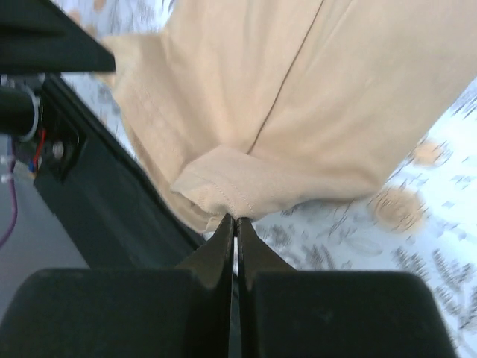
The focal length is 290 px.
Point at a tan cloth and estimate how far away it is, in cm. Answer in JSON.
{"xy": [262, 106], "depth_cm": 21.8}
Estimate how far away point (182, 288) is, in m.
0.03
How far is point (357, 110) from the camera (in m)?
0.19
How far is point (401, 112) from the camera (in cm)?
17.7
